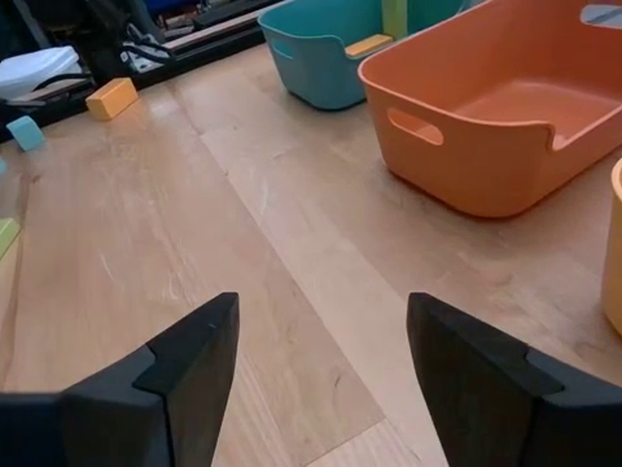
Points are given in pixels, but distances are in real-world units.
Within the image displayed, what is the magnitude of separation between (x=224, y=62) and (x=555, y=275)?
522 mm

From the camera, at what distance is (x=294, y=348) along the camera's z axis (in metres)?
0.23

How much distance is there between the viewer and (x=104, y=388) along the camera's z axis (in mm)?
58

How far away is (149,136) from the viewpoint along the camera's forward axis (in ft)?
1.53

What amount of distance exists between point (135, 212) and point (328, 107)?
8.39 inches

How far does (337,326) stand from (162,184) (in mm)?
233

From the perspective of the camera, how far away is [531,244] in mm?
260

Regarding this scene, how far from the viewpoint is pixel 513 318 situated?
22.5cm

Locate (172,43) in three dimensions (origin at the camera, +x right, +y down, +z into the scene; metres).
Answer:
(-0.222, -0.305, 0.660)

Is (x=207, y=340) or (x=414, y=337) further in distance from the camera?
(x=414, y=337)

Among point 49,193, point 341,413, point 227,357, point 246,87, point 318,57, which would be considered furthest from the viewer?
point 246,87

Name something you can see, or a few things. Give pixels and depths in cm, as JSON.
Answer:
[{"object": "orange bin", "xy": [515, 109], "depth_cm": 36.8}]

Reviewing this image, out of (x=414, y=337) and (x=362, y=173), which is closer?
(x=414, y=337)

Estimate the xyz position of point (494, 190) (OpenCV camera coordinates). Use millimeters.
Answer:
(108, -26, 255)

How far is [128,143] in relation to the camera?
1.526 ft

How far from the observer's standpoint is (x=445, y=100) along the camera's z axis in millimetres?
368

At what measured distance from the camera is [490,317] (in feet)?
0.75

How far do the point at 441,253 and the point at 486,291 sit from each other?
0.04 metres
